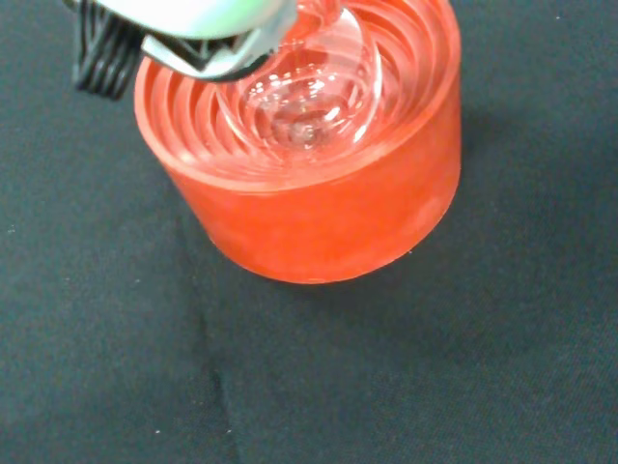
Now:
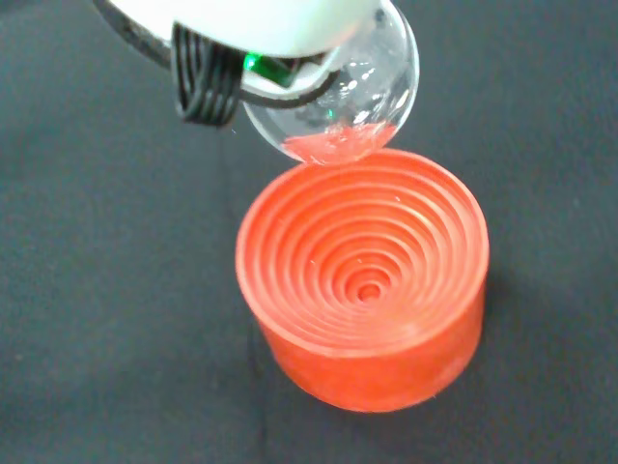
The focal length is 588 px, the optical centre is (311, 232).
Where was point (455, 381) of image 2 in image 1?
[434, 231]
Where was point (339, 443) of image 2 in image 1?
[297, 322]
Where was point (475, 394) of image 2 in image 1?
[460, 242]
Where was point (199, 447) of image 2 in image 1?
[121, 354]
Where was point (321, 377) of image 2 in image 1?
[260, 235]
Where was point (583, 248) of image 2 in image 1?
[574, 62]
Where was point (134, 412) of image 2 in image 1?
[38, 326]
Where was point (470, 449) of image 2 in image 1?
[461, 305]
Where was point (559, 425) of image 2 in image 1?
[570, 261]
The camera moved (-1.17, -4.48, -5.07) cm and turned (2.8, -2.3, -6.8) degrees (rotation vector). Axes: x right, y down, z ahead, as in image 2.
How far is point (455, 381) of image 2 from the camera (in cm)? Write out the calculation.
Match in image 1: (434, 231)
Lens distortion: small
Without the rotation = (434, 231) rotated by (-2.8, 2.3, 6.8) degrees = (457, 276)
Parallax in y = 276 - 381 = -105 px
Pixels from centre = 276 - 232 = 44 px
Depth = (focal length * move down - pixels from centre * move ahead) / parallax = (588 * (-4.48) - 44 * (-5.07)) / (-105) = (-2634.24 - (-223.08)) / (-105) = -2411.16 / (-105) = 23.0 cm
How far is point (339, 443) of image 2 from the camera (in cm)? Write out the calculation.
Match in image 1: (297, 322)
Lens distortion: small
Without the rotation = (297, 322) rotated by (-2.8, 2.3, 6.8) degrees = (308, 351)
Parallax in y = 351 - 443 = -92 px
Pixels from centre = 351 - 232 = 119 px
Depth = (focal length * move down - pixels from centre * move ahead) / parallax = (588 * (-4.48) - 119 * (-5.07)) / (-92) = (-2634.24 - (-603.33)) / (-92) = -2030.91 / (-92) = 22.1 cm
